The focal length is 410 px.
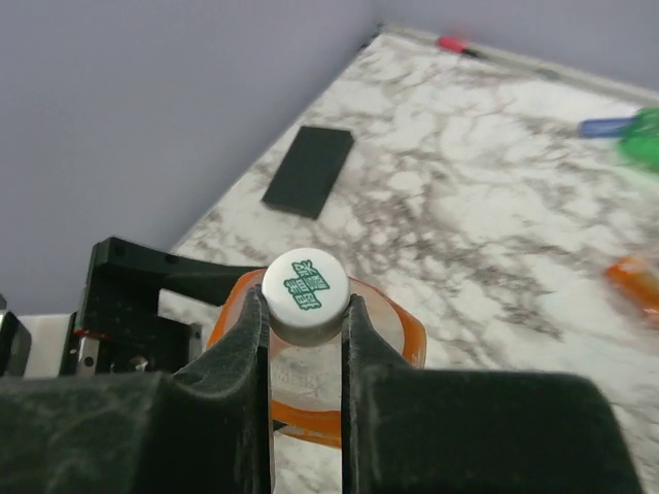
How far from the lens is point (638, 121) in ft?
1.539

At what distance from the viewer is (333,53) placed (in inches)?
30.99

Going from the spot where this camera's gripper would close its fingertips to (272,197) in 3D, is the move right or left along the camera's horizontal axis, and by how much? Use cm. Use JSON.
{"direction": "left", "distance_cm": 9.1}

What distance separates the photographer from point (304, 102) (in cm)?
80.0

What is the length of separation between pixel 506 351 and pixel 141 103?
1.967 feet

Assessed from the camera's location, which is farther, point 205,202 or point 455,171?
point 205,202

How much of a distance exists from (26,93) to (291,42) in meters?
0.415

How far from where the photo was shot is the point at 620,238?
18.23 inches

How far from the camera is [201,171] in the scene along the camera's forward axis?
720mm

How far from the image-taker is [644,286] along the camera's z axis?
0.404m

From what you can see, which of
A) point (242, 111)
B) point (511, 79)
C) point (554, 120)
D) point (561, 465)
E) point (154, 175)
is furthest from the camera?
point (242, 111)

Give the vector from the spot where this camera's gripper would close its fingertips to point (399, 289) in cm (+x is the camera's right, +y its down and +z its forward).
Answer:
(9.3, 3.3, 38.3)

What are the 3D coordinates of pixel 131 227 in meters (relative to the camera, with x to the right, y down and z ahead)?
(-0.343, -0.038, 0.684)

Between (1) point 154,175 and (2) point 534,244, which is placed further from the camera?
(1) point 154,175

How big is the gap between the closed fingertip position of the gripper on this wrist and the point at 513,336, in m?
0.383

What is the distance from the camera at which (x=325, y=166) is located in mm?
637

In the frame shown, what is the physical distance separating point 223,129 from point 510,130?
468 millimetres

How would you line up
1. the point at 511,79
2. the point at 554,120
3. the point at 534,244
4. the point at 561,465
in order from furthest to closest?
the point at 511,79 → the point at 554,120 → the point at 534,244 → the point at 561,465

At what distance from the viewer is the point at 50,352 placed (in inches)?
8.79

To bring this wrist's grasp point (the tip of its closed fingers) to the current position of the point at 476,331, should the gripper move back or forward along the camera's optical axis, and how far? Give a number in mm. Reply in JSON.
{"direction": "forward", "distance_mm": 325}

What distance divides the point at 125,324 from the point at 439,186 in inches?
17.86

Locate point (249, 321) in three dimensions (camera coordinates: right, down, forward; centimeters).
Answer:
(-2.4, 2.1, 11.7)

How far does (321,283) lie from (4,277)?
662mm

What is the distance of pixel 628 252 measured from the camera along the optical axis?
45.3cm

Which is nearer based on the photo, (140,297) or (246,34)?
(140,297)

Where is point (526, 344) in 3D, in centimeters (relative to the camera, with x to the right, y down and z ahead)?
(21.8, 10.6, 45.0)

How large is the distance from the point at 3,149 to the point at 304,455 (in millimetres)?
537
